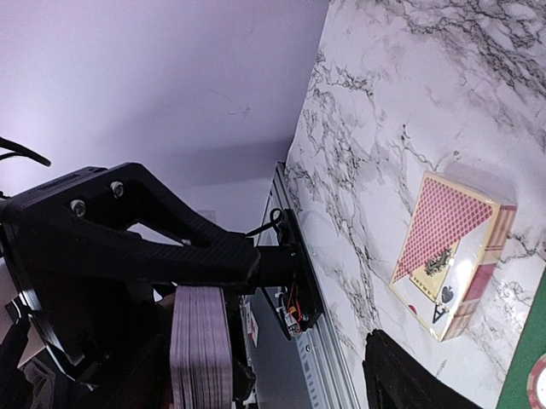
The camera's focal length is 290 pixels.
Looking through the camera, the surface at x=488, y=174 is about 0.14 m away.
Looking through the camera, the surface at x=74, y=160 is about 0.52 m away.
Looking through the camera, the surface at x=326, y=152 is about 0.37 m away.
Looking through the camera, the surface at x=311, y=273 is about 0.39 m away.
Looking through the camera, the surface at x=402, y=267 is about 0.19 m away.
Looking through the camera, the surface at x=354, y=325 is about 0.27 m away.
